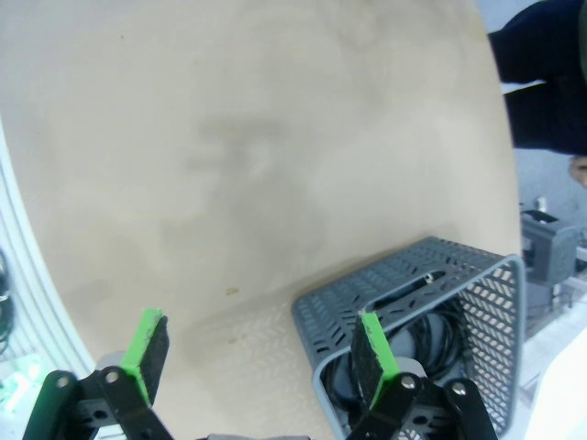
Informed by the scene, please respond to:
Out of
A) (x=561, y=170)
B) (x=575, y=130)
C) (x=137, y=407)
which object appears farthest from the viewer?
(x=561, y=170)

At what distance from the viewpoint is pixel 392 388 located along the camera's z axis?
91 mm

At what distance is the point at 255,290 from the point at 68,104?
0.276 meters

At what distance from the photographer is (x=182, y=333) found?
1.070ft

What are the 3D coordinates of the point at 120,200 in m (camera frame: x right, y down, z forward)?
(-0.169, -0.025, 0.292)

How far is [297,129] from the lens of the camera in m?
0.315

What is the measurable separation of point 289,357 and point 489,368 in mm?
265

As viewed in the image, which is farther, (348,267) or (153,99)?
(348,267)

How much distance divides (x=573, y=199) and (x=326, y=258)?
6.892ft

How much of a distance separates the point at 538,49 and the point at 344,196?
62.6 centimetres

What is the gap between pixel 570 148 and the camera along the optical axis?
525mm

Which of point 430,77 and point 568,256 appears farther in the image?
point 568,256

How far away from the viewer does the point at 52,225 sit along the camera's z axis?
0.280 m

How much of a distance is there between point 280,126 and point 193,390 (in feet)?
1.000

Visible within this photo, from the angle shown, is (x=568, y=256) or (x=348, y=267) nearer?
(x=348, y=267)

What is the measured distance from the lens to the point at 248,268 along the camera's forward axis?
0.329 meters

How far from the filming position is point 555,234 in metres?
1.087

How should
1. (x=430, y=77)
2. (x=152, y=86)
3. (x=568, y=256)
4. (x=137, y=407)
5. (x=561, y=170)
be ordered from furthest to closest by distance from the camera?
(x=561, y=170) > (x=568, y=256) > (x=430, y=77) > (x=152, y=86) > (x=137, y=407)

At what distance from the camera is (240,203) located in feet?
1.040

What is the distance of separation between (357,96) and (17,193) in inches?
14.83

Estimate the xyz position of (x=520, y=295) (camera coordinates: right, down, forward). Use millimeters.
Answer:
(227, 70, 277)

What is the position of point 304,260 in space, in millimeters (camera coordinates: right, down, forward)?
(9, 35, 341)

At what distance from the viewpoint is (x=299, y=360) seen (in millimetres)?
363
